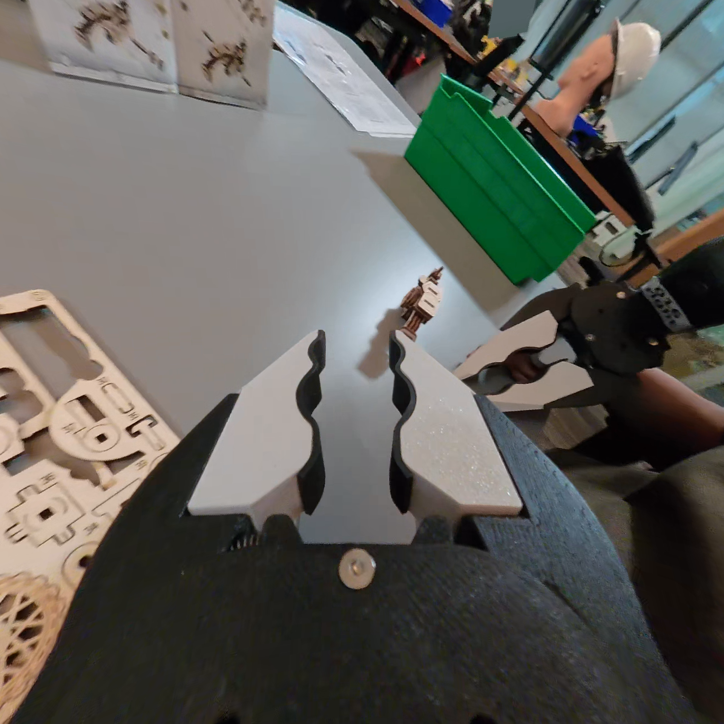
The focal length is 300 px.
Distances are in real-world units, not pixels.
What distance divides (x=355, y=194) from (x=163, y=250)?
0.224m

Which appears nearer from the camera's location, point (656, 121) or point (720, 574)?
point (720, 574)

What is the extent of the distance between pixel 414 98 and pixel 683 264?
3.232 metres

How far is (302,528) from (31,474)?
106 millimetres

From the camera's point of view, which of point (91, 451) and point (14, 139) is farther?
point (14, 139)

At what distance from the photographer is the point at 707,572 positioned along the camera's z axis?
167mm

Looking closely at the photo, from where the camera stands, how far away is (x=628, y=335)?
0.741ft

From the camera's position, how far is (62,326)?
0.138m

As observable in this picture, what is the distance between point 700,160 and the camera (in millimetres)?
3999

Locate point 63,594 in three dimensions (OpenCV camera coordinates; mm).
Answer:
(-97, 75, 98)

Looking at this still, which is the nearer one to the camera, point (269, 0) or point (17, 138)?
point (17, 138)

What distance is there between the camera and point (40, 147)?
172 mm

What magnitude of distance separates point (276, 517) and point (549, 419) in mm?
361

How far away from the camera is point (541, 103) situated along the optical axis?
4.406 ft

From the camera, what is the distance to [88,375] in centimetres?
13.3

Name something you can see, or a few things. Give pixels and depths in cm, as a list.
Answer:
- green plastic bin (497, 188): 40.7 cm
- table (176, 196): 20.6 cm
- paper sheet (344, 78): 50.0 cm
- laser-cut plywood parts sheet (59, 431): 11.6 cm

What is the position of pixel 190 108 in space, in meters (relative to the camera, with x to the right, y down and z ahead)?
(-0.146, -0.216, 0.259)

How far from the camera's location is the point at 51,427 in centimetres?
11.6
